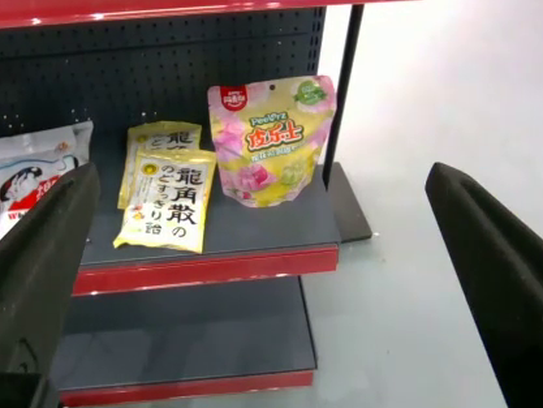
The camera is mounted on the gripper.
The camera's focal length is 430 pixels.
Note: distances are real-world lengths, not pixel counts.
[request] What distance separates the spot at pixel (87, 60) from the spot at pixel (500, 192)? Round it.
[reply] 1.32 metres
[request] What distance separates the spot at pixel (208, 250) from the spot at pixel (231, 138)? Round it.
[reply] 0.17 metres
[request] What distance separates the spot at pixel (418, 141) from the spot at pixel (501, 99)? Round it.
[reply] 0.41 metres
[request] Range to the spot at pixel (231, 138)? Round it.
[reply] 0.60 metres
